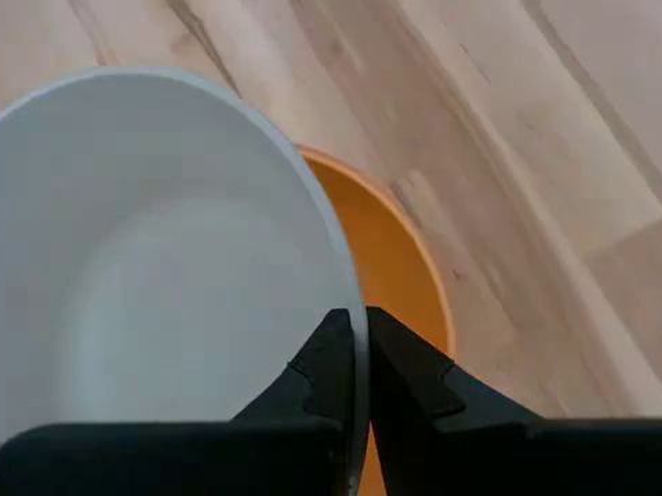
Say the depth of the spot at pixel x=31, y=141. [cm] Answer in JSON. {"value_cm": 12.7}
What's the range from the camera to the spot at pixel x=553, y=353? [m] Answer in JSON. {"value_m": 0.220}
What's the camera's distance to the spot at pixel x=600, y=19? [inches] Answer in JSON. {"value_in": 8.8}
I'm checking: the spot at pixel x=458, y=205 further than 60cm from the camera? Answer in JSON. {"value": false}
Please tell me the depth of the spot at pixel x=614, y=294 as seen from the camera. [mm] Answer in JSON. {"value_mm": 216}
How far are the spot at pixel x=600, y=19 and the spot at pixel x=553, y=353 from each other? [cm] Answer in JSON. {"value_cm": 16.7}
